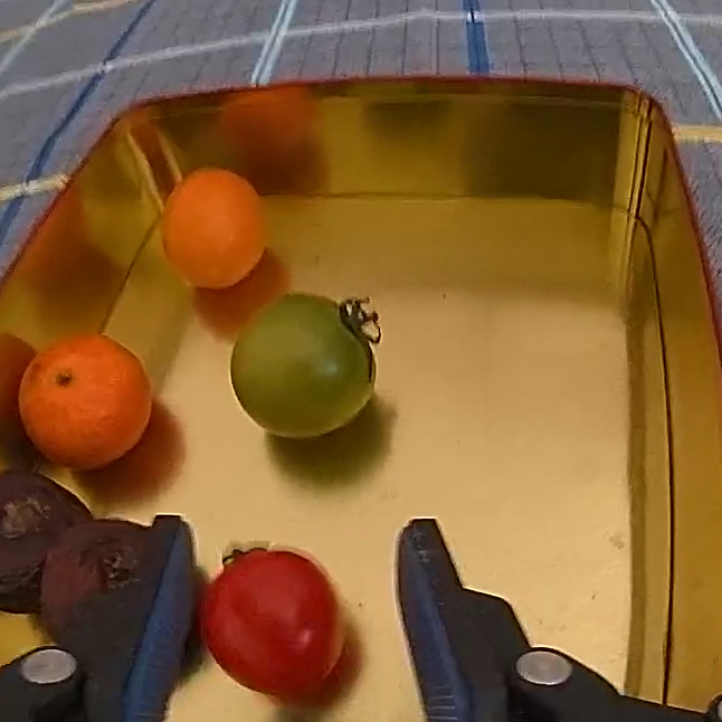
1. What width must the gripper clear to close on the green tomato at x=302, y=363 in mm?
About 36 millimetres.
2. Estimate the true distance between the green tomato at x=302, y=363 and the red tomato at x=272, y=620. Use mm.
About 62 millimetres.
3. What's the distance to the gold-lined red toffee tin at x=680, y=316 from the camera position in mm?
About 147 millimetres.
